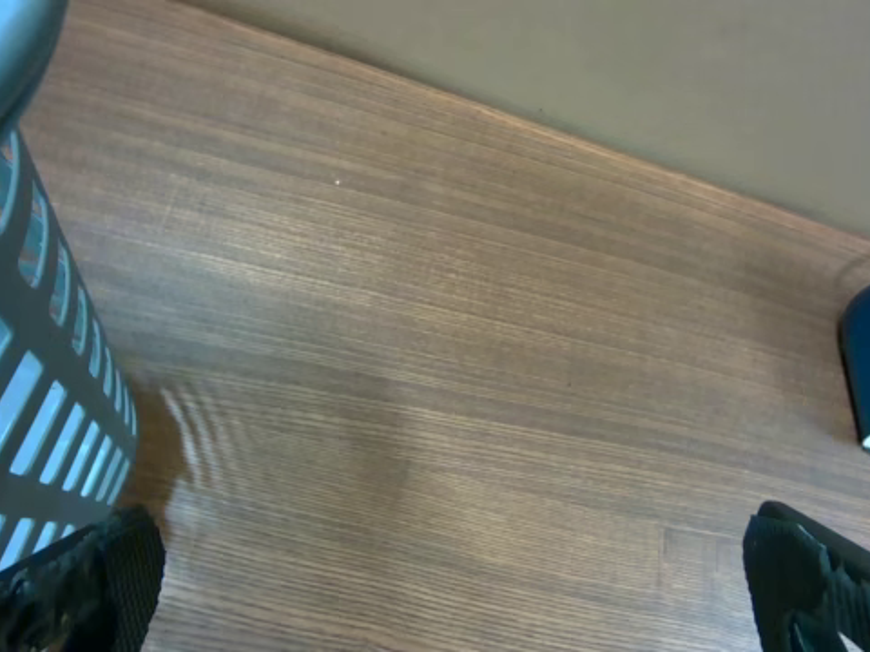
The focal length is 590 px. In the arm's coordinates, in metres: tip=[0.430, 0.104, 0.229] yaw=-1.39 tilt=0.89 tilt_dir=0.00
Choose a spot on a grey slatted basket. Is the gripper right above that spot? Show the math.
Grey slatted basket: pixel (6, 413)
Where the gripper would land: (353, 569)
Error right in the image ≈ -0.097 m
Error up in the image ≈ 0.029 m
Image right, in the arm's axes = (cos(yaw), sin(yaw)) = (cos(-1.39), sin(-1.39)) = (0.180, -0.984)
Image up, in the arm's axes = (-sin(yaw), cos(yaw)) = (0.984, 0.180)
Move = error right × image right + error up × image up = -0.097 × (0.180, -0.984) + 0.029 × (0.984, 0.180) = (0.011, 0.101) m
New position = tip + move = (0.430, 0.104) + (0.011, 0.101) = (0.441, 0.205) m
Distance to move = √(0.011² + 0.101²) = 0.102 m
Lined up (within 0.02 m)? 0.102 ≥ 0.02, so no
